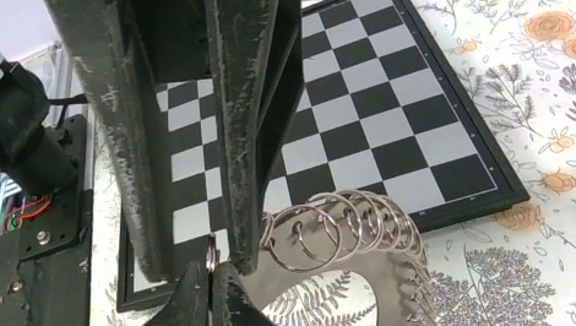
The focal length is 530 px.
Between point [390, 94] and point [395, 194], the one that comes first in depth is point [395, 194].
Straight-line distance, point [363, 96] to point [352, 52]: 6.6 centimeters.
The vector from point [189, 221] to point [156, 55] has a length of 28.8 centimeters.
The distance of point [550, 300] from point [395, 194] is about 12.2 centimeters.
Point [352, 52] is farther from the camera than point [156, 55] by 35.7 centimeters.
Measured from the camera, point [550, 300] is 35.3 centimeters away.
